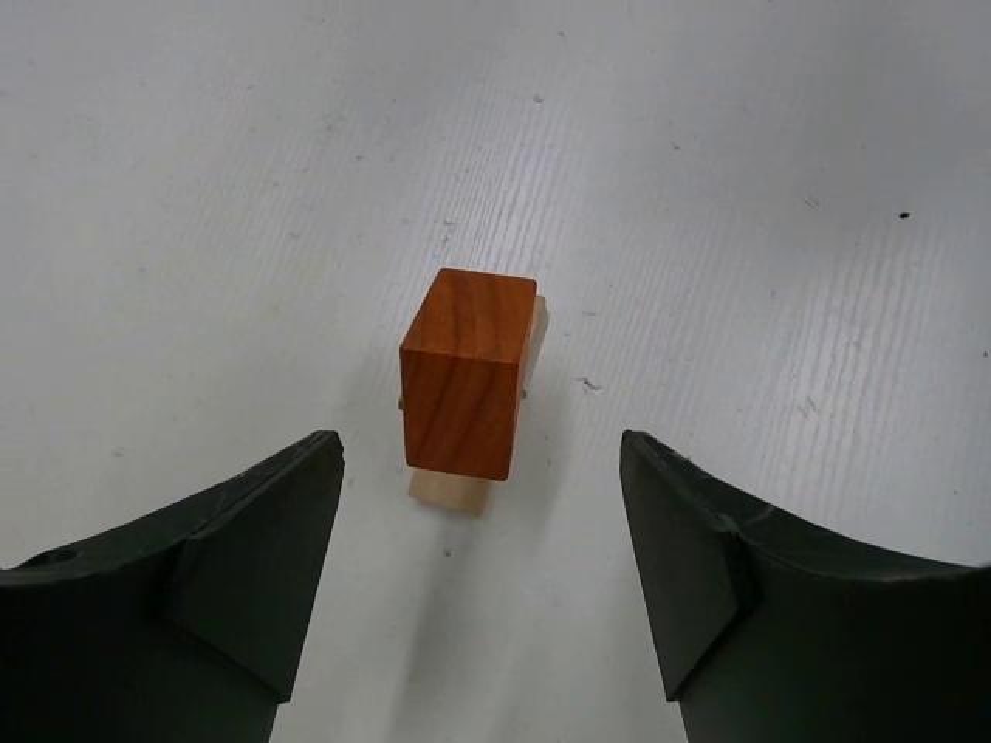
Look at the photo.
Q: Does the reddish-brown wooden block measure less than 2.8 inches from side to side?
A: yes
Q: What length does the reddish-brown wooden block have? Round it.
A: approx. 2 inches
